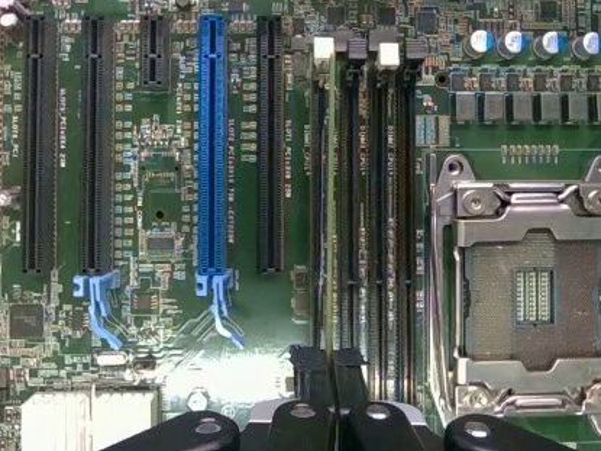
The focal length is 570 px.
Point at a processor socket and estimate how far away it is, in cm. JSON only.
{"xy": [535, 300], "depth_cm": 20.6}
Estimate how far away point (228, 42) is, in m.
0.21
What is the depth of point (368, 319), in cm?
20.4
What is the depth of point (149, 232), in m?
0.20
